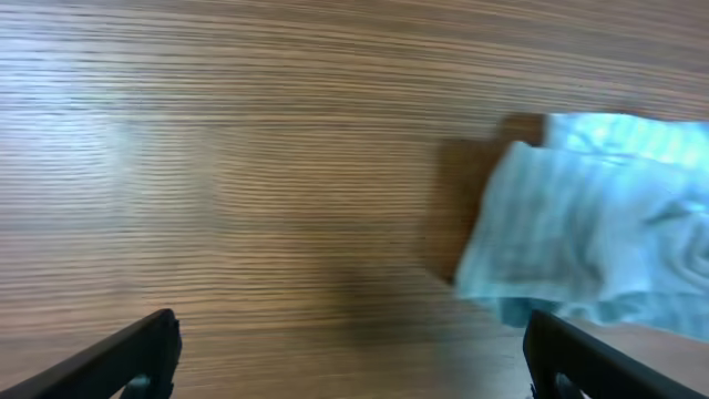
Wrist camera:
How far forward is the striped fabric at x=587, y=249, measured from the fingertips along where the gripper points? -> 8.3 centimeters
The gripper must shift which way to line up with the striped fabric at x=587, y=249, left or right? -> right
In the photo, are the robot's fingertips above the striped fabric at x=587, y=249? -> no
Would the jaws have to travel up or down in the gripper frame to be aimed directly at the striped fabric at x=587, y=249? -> down
